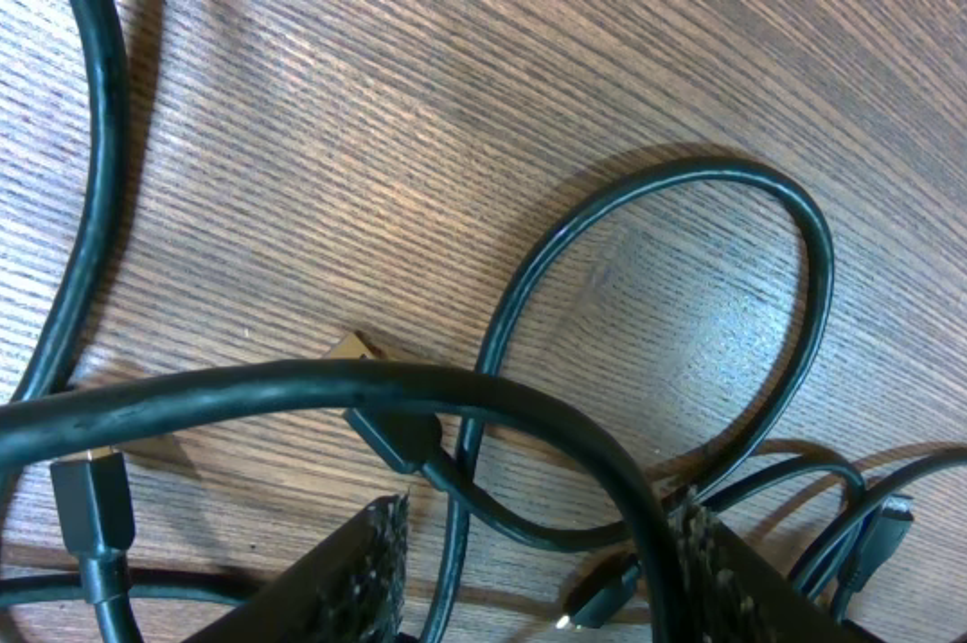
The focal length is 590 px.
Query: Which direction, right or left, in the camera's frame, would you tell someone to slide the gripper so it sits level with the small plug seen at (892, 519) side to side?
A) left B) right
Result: B
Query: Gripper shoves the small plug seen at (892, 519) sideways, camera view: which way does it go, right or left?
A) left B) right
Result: B
